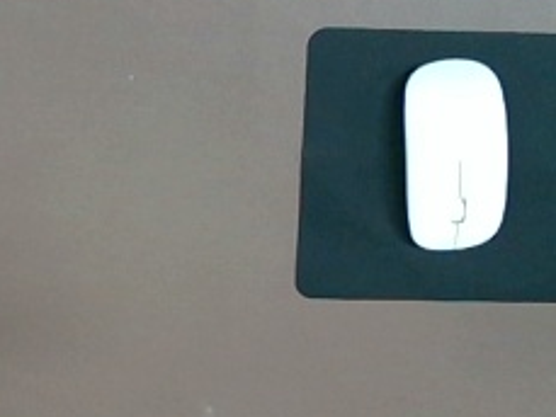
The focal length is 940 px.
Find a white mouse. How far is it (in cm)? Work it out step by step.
Position in the image: (455, 100)
Endpoints: (455, 59), (455, 248)
Span in the image = 248 - 59 = 189 px
Physical span: about 11.0 cm
Distance = focal length * physical span / span in the image = 940 * 11.0 / 189 = 54.7 cm
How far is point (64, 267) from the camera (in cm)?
56.8
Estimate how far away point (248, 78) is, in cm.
54.6
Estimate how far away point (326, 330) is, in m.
0.58
